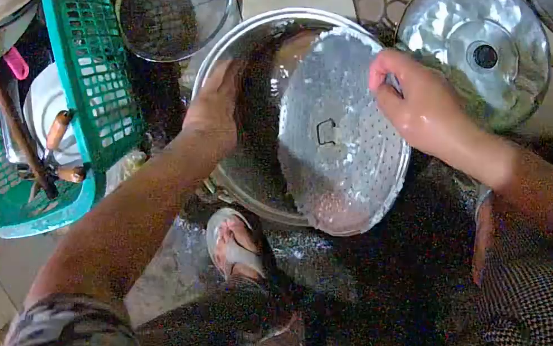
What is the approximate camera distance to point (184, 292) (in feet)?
2.386

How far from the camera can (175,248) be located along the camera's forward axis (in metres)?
0.696

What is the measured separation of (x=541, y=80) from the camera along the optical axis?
0.424 m

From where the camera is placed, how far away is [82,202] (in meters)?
0.415

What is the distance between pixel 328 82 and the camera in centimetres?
44.9

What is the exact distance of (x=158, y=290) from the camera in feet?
2.469

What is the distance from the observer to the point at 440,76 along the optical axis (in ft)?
0.953

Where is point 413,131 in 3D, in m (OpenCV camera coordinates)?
(0.129, -0.041, 0.308)

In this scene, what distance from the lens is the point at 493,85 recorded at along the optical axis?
0.455m

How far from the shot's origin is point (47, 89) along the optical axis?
0.461m
